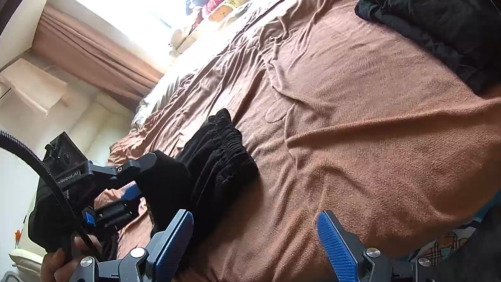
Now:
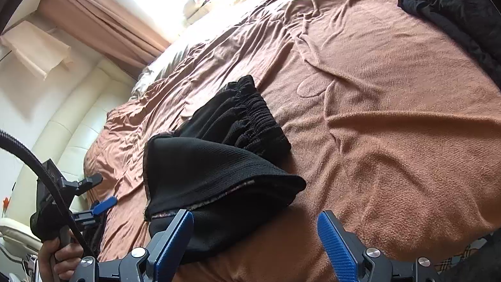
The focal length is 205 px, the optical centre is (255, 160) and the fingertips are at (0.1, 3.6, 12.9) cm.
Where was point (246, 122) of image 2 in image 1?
[221, 151]
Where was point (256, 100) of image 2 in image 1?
[229, 131]
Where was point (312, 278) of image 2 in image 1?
[276, 275]
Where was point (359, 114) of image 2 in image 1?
[311, 133]
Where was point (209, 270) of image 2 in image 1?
[200, 274]
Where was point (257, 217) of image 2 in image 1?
[233, 227]
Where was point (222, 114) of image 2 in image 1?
[203, 146]
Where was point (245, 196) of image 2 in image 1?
[223, 212]
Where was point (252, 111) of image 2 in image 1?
[226, 141]
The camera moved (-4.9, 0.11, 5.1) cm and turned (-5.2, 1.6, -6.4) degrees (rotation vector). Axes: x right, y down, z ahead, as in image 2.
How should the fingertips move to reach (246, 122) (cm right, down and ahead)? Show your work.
Same point in image 1: (221, 151)
Lens distortion: small
Without the rotation = (221, 151) rotated by (5.2, -1.6, 6.4) degrees = (217, 128)
Disparity in x = 217 - 246 = -29 px
Pixels from centre = 217 - 255 = -38 px
Depth = (focal length * move right - pixels from centre * move ahead) / disparity = (205 * (-4.9) - (-38) * 5.1) / (-29) = (-1004.5 - (-193.8)) / (-29) = -810.7 / (-29) = 28.0 cm
Right of the camera: about -1.3 cm
Down from the camera: about -5.3 cm
Offset = (right, down, depth) - fingertips = (-1.3, -5.3, 28.0) - (0.1, 3.6, 12.9) = (-1.4, -8.9, 15.1) cm
Would closing now pinch that exact spot? no
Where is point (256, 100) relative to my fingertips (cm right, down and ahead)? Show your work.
Same point in image 1: (229, 131)
Lens distortion: small
Without the rotation = (229, 131) rotated by (5.2, -1.6, 6.4) degrees = (227, 108)
Disparity in x = 227 - 256 = -29 px
Pixels from centre = 227 - 255 = -28 px
Depth = (focal length * move right - pixels from centre * move ahead) / disparity = (205 * (-4.9) - (-28) * 5.1) / (-29) = (-1004.5 - (-142.8)) / (-29) = -861.7 / (-29) = 29.7 cm
Right of the camera: about 0.0 cm
Down from the camera: about -8.9 cm
Offset = (right, down, depth) - fingertips = (0.0, -8.9, 29.7) - (0.1, 3.6, 12.9) = (-0.1, -12.5, 16.8) cm
Would closing now pinch that exact spot? no
